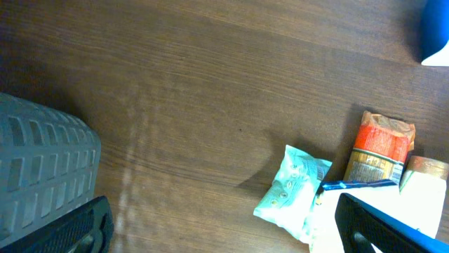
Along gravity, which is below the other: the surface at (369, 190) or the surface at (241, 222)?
The surface at (241, 222).
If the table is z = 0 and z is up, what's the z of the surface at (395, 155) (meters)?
0.036 meters.
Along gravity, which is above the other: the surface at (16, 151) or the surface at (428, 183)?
The surface at (16, 151).
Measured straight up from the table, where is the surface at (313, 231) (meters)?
0.047 meters.
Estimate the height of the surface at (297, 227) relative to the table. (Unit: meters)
0.042 meters.
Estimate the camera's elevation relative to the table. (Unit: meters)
0.377 meters.
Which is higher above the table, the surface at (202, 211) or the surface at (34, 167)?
The surface at (34, 167).
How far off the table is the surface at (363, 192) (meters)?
0.078 meters.
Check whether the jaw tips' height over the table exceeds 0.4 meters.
No.
